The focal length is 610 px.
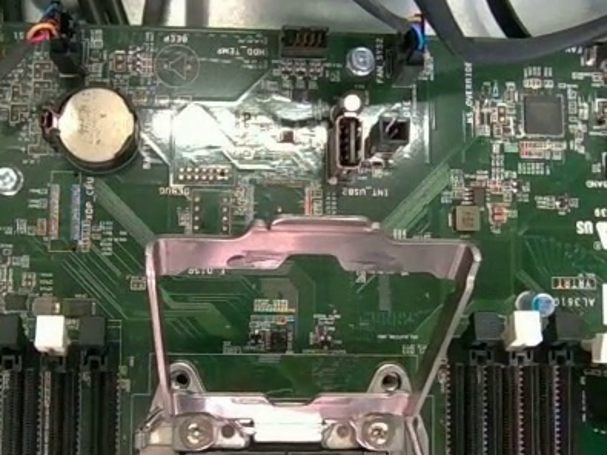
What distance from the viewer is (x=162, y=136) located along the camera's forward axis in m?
0.165

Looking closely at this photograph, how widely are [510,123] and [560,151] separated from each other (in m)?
0.016

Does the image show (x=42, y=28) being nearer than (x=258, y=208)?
Yes

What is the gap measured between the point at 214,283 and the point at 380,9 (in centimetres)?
7.7

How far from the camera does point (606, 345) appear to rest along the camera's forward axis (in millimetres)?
150

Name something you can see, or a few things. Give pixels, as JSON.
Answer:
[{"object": "cpu cover", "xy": [311, 240]}]

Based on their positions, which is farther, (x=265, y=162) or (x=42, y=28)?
(x=265, y=162)

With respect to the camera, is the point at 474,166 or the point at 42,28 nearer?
the point at 42,28

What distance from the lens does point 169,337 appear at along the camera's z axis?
0.513 ft

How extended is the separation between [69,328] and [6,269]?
23mm

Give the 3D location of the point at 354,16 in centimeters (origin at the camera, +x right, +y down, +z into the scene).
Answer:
(1.5, -6.3, 19.0)

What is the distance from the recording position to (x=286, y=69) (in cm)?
17.2

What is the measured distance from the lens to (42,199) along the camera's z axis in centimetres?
15.8

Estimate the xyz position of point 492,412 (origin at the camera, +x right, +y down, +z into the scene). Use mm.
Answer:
(50, 49, 161)

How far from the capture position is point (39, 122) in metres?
0.160

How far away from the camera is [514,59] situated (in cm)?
17.3

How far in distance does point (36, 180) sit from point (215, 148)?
0.159ft

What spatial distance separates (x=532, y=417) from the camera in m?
0.161
